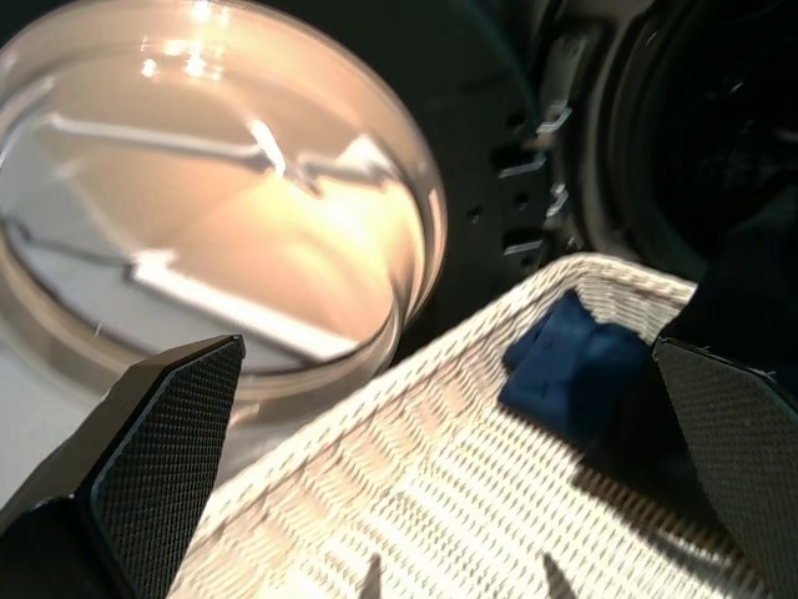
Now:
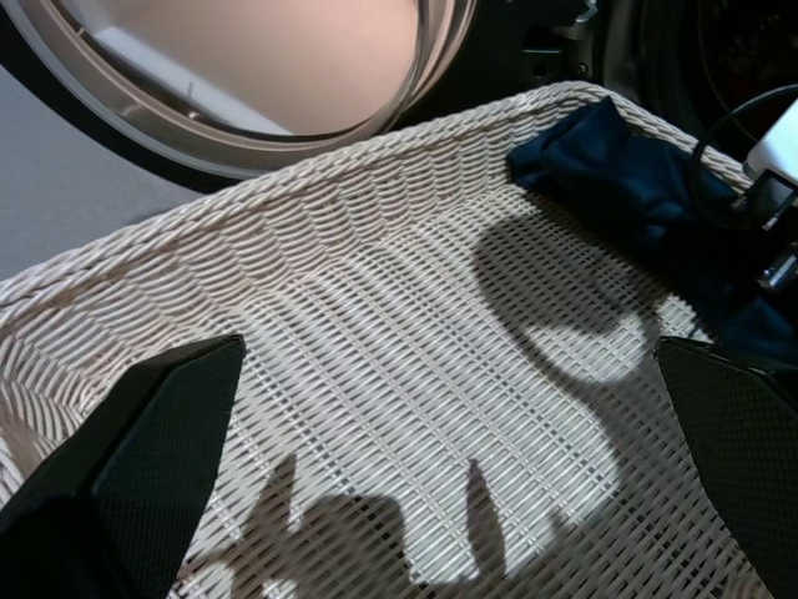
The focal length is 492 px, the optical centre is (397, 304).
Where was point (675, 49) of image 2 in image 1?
[660, 206]
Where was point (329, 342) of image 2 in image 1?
out of view
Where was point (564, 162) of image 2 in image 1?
[577, 348]
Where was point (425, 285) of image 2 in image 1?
[457, 522]
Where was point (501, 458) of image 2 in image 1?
out of view
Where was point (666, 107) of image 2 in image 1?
[671, 257]
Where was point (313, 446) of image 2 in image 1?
out of view
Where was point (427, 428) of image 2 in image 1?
out of view
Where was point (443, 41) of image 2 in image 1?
[425, 261]
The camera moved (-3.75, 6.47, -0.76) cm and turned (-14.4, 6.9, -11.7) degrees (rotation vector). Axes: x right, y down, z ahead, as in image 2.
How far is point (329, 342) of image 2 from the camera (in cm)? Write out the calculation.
Match in image 1: out of view, so can't triangulate
Depth by eye ≈ 27.9 cm
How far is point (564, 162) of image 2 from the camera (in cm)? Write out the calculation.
Match in image 1: (577, 348)
Lens distortion: small
Corrected for the turn = (577, 348) rotated by (14.4, -6.9, 11.7) degrees = (513, 254)
Parallax in y = 254 - 162 = 92 px
Pixels from centre = 254 - 304 = -50 px
Depth = (focal length × move down - pixels from centre × move ahead) / parallax = (492 × 6.47 - (-50) × (-0.76)) / 92 = (3183.24 - 38) / 92 = 3145.24 / 92 = 34.2 cm
